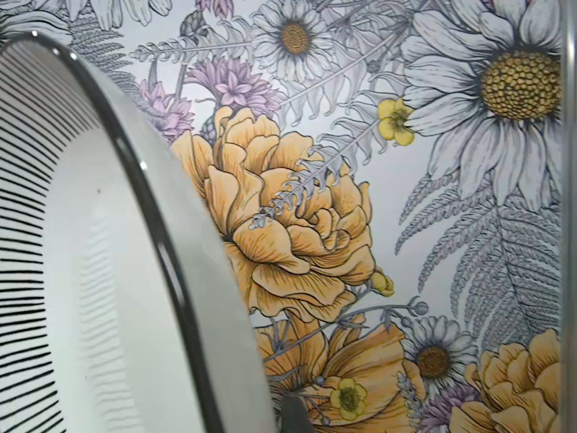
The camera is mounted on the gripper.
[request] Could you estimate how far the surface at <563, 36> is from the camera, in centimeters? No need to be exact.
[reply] 57 centimeters
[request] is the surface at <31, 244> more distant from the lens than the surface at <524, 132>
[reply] No
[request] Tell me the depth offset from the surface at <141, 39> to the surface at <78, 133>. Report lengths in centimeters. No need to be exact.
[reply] -43 centimeters
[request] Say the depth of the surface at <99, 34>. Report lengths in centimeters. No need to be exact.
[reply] 56 centimeters
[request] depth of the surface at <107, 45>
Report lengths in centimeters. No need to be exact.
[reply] 57 centimeters
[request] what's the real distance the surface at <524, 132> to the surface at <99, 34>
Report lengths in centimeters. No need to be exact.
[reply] 65 centimeters
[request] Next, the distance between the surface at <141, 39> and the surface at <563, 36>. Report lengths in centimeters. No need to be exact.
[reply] 61 centimeters
